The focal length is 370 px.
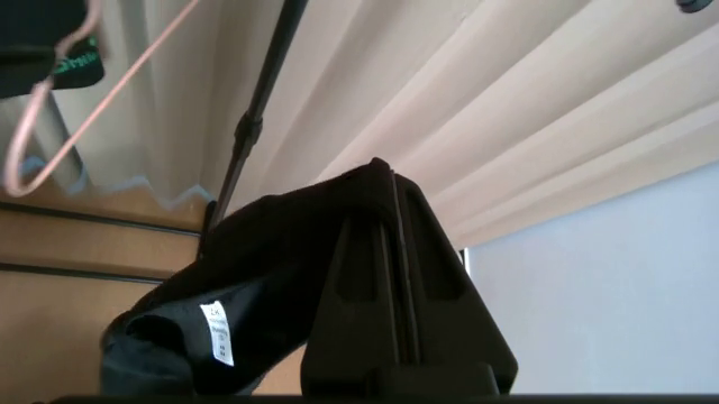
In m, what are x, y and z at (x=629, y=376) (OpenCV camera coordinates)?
(0.677, 0.440, 0.911)

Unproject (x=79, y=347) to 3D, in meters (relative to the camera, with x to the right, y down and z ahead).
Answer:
(-0.737, 0.385, 0.950)

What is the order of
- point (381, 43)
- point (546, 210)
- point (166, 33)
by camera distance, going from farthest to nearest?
point (546, 210) > point (381, 43) > point (166, 33)

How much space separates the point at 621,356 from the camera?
0.936m

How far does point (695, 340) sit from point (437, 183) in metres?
0.680

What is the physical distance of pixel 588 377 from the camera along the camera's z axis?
996mm

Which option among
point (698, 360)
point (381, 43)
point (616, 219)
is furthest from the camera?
point (616, 219)

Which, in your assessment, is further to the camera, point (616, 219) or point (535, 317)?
point (535, 317)

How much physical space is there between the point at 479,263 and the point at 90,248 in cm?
132.5

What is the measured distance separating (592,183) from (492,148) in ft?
1.154

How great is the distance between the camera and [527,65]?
0.622 meters

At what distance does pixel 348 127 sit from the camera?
80.0 centimetres

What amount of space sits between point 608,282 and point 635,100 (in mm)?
550

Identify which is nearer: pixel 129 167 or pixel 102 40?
pixel 102 40

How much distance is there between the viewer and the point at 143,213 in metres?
1.142

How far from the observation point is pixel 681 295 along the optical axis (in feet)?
2.799

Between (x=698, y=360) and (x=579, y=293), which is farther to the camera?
(x=579, y=293)

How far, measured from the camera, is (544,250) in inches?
47.35

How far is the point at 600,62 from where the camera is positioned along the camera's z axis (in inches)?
24.00

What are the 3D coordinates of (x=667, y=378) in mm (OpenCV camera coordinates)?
(713, 411, 842)

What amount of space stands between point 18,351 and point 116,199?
453 millimetres

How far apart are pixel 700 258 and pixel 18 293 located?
167.3 centimetres

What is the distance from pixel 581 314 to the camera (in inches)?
41.40
